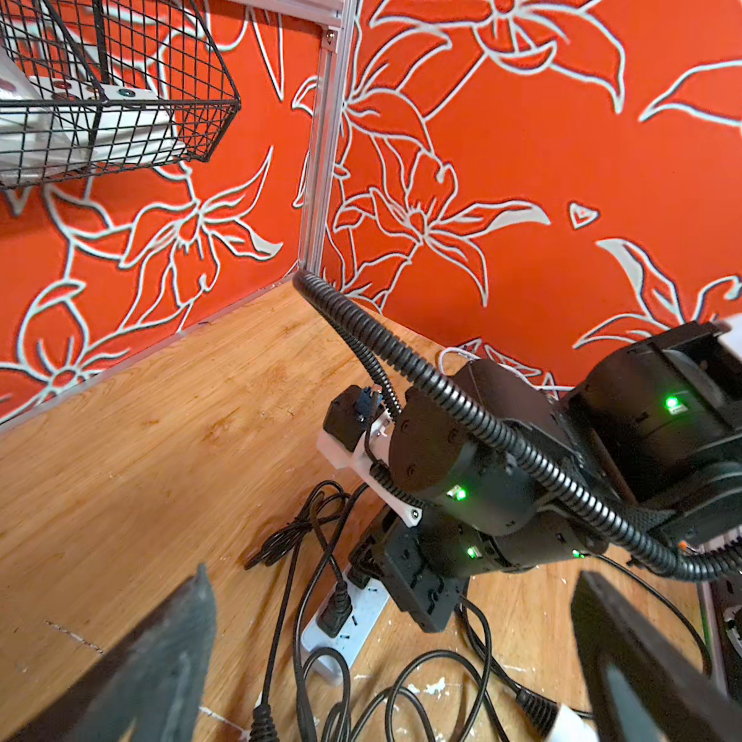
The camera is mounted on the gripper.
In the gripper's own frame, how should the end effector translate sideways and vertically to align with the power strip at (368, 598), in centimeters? left by 1.9, down by 24.8
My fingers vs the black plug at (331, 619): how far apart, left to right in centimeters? left by 4.7
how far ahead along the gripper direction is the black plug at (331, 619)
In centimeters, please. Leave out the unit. 14.6
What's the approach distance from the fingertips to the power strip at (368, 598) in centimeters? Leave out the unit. 17.1
